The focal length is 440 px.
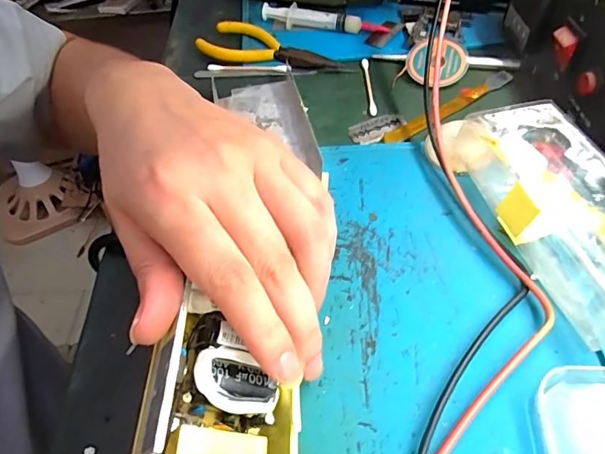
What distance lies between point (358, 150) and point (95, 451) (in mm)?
227

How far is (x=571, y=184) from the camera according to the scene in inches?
8.69

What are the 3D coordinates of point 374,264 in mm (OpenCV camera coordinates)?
(40, 21, 242)

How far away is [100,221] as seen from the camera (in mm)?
1291

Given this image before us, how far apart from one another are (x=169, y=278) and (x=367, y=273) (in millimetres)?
109

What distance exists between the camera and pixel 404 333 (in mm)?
215

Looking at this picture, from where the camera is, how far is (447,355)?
20.6 centimetres

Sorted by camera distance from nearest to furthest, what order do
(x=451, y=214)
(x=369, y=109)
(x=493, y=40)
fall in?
(x=451, y=214) → (x=369, y=109) → (x=493, y=40)

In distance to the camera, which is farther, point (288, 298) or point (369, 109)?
point (369, 109)

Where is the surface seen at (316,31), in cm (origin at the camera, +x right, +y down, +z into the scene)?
(1.3, -17.8, 40.2)

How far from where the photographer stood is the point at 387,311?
22.4 centimetres

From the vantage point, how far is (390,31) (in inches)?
15.39

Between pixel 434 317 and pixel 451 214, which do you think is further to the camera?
pixel 451 214

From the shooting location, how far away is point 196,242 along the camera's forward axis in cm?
16.3

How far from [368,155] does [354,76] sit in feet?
0.31

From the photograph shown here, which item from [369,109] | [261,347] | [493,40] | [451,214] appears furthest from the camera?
[493,40]

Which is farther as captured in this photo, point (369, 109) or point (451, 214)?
point (369, 109)

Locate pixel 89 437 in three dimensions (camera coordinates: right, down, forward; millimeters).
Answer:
(-95, 93, 196)

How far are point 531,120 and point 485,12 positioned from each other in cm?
20.4

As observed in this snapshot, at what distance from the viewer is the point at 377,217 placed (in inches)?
10.28

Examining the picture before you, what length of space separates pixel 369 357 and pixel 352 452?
42 mm

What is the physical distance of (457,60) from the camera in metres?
0.35

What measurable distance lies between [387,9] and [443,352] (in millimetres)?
337
